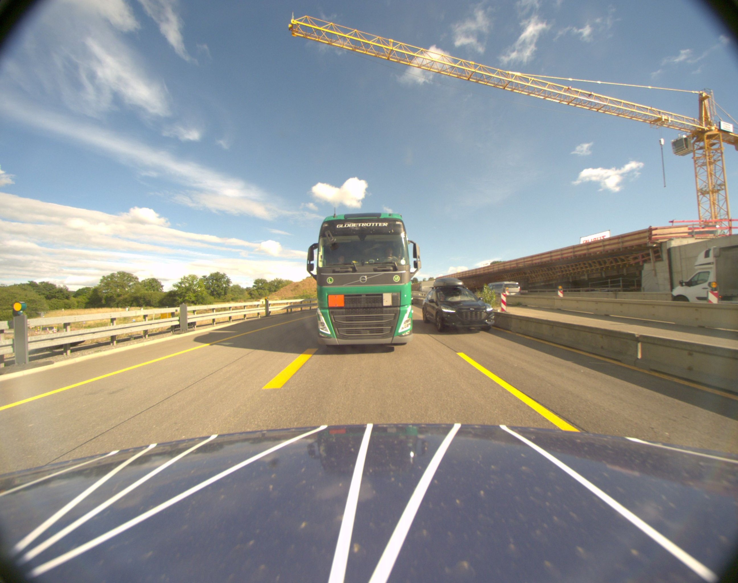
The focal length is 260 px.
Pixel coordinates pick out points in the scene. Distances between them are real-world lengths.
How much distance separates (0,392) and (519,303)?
2485 centimetres

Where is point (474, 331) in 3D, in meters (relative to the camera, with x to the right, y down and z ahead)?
(4.02, 1.43, 10.02)

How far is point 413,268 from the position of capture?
6.95 metres

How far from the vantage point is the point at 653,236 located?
21.6 m

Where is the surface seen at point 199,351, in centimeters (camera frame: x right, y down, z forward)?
(-530, 179, 805)

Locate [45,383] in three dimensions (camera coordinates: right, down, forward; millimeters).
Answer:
(-6795, 1853, 5423)

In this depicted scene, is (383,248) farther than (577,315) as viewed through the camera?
No

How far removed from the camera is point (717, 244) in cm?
1854

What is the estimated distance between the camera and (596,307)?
43.0 feet

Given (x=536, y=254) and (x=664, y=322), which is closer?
(x=664, y=322)

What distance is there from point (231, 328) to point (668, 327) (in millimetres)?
18332

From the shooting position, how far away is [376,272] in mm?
6188

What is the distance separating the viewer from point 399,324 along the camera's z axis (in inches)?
257

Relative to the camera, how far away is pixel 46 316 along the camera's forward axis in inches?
2753

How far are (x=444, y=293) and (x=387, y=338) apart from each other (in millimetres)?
5425

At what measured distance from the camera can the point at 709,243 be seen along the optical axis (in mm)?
18958

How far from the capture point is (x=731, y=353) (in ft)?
19.3

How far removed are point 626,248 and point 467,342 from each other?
2686 centimetres

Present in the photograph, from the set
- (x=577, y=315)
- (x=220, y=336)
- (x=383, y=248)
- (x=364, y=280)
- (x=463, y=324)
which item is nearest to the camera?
(x=364, y=280)

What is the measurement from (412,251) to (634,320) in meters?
10.8

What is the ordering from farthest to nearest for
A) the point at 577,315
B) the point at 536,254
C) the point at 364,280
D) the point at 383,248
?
the point at 536,254 > the point at 577,315 > the point at 383,248 > the point at 364,280

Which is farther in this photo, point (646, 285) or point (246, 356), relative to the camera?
point (646, 285)

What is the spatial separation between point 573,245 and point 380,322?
33.5m
